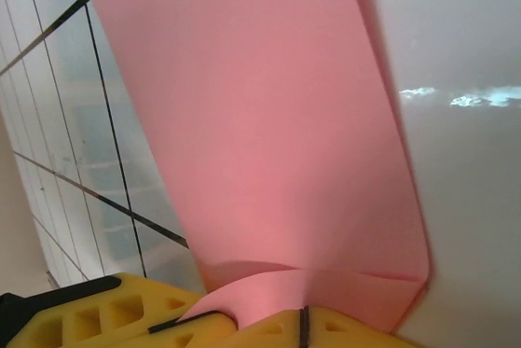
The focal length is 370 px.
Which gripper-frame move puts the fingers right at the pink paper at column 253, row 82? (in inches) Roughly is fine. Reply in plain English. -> To touch the pink paper at column 253, row 82, the robot must shift its gripper 0 inches to the left, 2 inches up and 1 inch forward.
